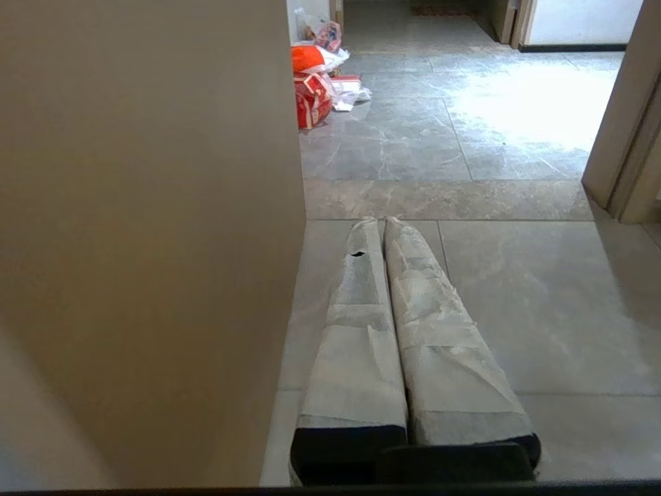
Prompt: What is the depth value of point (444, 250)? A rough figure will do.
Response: Approximately 1.24 m

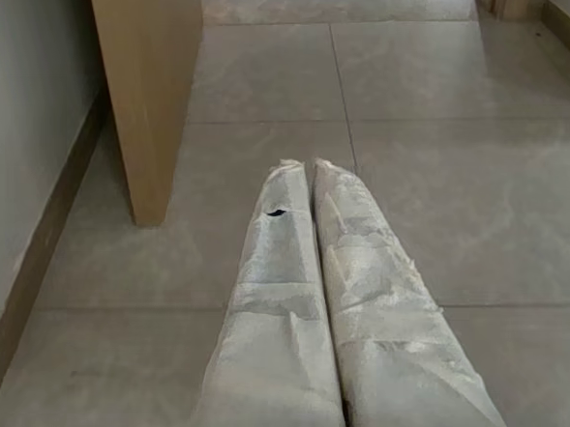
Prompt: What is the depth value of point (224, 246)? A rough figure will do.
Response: Approximately 1.17 m

